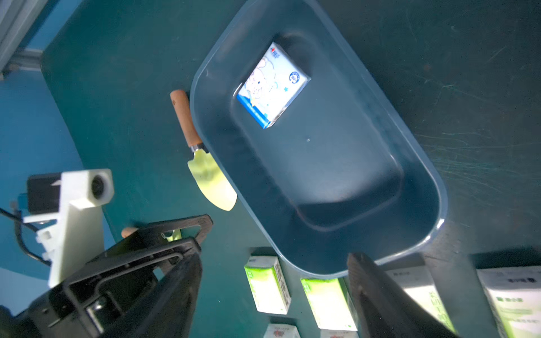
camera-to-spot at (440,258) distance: 8.2 inches
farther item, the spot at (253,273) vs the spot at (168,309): The spot at (253,273)
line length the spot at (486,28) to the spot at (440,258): 8.2 inches
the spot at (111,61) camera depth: 13.3 inches
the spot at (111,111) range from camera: 14.5 inches
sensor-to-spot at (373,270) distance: 3.2 inches
